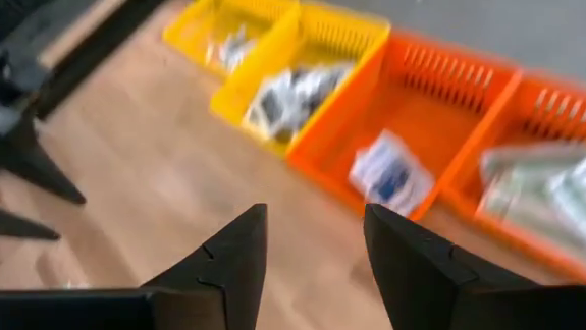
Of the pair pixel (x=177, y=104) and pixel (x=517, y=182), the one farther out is pixel (x=177, y=104).
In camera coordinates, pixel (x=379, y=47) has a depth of 0.288 metres.
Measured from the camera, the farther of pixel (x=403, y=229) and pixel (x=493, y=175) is pixel (x=493, y=175).
